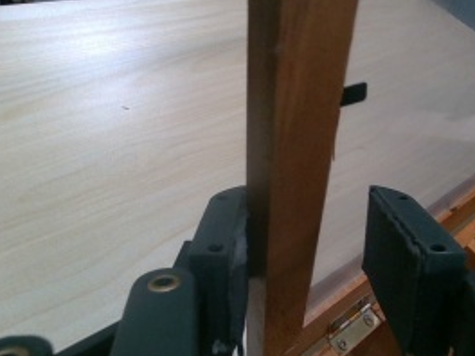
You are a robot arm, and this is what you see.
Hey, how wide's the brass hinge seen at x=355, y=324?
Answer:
11 millimetres.
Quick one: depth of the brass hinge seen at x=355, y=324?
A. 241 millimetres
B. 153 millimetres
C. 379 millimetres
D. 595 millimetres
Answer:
B. 153 millimetres
